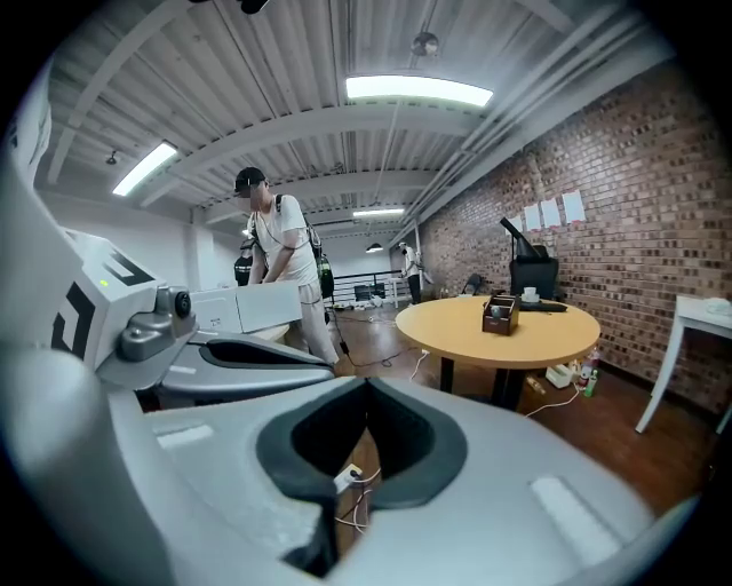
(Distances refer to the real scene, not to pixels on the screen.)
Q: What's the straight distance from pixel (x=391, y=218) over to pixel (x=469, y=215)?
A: About 8.7 feet.
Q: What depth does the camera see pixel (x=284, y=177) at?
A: About 8.9 feet.
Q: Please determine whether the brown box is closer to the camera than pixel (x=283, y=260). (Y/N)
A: Y.
